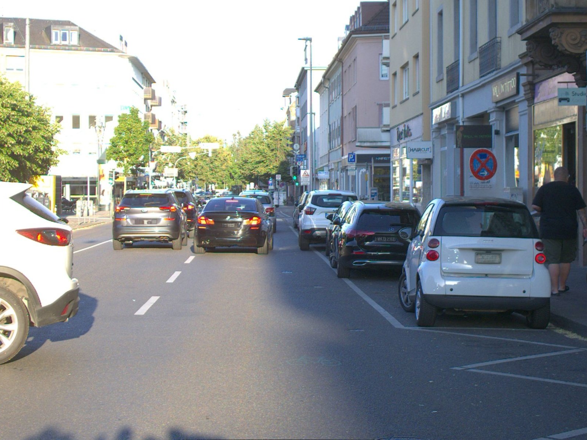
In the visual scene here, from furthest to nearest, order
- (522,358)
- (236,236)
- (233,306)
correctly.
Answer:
(236,236), (233,306), (522,358)

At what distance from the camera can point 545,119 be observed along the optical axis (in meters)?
28.0

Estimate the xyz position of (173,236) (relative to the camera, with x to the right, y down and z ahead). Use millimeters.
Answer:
(-3201, 438, 33573)

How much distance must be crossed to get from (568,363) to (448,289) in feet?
8.77

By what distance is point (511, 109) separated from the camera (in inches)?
1287

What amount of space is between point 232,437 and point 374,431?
1.02m

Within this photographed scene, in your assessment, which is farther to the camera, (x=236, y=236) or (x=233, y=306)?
(x=236, y=236)

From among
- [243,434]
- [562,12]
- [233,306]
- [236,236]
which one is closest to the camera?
[243,434]

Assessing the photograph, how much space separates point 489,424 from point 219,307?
9246mm

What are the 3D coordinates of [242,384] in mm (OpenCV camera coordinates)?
(-423, 1357, 10457)

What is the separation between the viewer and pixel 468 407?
31.5 feet

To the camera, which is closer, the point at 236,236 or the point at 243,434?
the point at 243,434

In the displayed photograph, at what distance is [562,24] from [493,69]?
12.3m

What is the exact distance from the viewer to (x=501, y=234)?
49.0 ft

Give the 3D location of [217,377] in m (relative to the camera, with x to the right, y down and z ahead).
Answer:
(-0.66, 1.35, 10.79)

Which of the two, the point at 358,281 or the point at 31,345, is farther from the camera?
the point at 358,281

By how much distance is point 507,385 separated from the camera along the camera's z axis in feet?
34.8

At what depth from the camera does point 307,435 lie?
833cm

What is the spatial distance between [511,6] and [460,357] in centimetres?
2119

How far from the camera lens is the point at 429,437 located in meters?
8.26

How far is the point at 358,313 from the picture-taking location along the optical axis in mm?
17203

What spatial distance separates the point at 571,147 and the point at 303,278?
609 cm

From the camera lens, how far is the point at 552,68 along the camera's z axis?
77.8 feet
